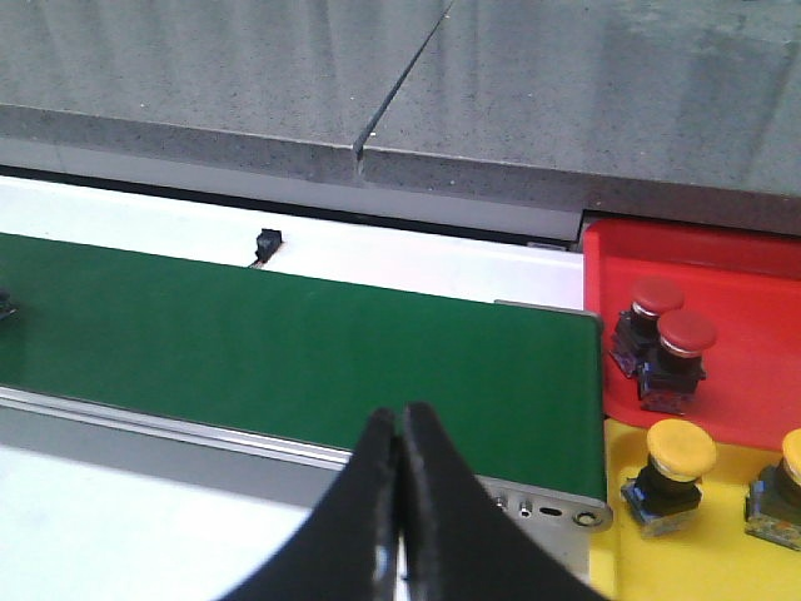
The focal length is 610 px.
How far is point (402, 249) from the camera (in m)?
0.627
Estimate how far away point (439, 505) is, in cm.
7.9
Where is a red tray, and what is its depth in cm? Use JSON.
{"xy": [739, 278], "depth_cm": 58.3}
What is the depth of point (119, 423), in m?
0.394
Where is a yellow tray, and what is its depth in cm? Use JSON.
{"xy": [705, 562], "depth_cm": 37.6}
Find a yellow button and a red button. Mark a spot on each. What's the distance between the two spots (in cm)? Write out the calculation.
Yellow button: at (682, 450), depth ≈ 34.9 cm
Red button: at (688, 332), depth ≈ 41.9 cm
Gap across the image ≈ 7.1 cm
Depth gap = 41.9 - 34.9 = 7.0 cm
Total distance = √(gap across the image² + depth gap²) = √(7.1² + 7.0²) = 10.0 cm
